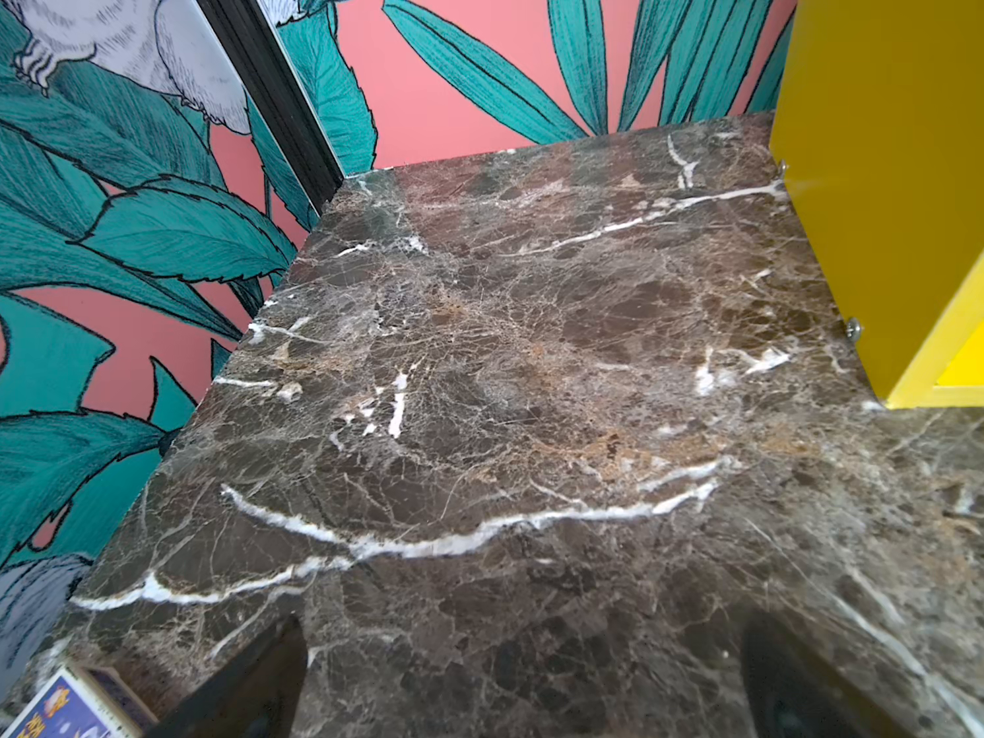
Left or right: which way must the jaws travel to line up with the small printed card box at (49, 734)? left
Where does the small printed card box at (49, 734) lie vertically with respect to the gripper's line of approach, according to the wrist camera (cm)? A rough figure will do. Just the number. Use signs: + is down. 7
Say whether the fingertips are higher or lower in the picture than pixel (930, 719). higher
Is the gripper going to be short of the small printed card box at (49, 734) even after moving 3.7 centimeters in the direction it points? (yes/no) no
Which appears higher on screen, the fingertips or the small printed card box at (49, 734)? the fingertips
